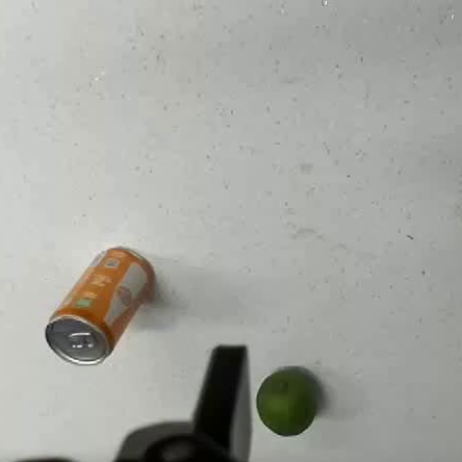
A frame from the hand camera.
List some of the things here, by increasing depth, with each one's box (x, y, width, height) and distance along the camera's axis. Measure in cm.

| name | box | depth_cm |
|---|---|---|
| orange soda can | [45, 247, 110, 117] | 60.5 |
| green lime | [256, 367, 64, 69] | 70.5 |

